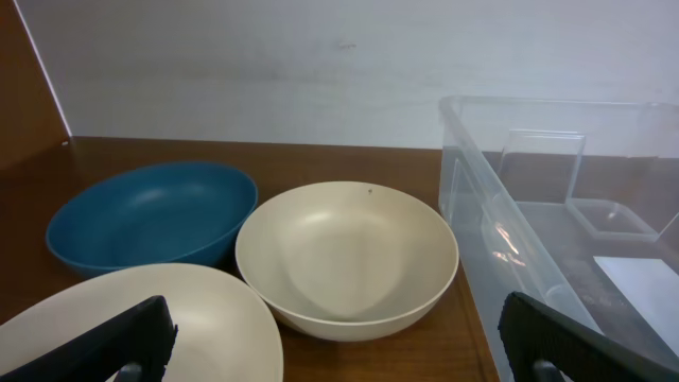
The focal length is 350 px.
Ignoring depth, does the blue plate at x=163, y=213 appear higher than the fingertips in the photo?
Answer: yes
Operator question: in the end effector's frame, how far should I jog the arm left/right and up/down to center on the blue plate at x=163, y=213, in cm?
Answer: 22.0 to the left, then 14.0 down
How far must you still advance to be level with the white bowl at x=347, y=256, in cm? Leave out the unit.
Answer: 22.6
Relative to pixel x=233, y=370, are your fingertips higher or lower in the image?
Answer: higher
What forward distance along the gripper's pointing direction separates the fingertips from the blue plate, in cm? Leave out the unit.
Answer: 29.9
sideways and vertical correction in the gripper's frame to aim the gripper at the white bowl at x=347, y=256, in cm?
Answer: 0.7 to the right, then 14.8 down
